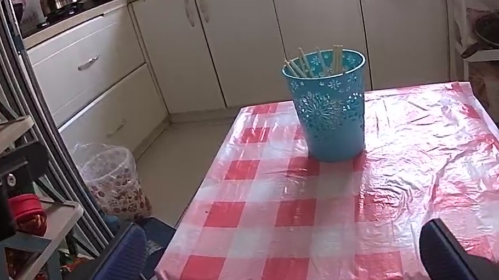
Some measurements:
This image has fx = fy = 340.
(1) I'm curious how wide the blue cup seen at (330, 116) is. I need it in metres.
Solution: Probably around 0.108 metres.
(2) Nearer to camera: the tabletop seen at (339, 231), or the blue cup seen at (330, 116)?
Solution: Closer: the tabletop
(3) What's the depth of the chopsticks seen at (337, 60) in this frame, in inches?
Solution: About 22.2 inches.
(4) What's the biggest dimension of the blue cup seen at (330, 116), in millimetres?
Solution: Best guess, 194 millimetres.
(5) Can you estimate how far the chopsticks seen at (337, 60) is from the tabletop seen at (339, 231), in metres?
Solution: I get 0.290 metres.
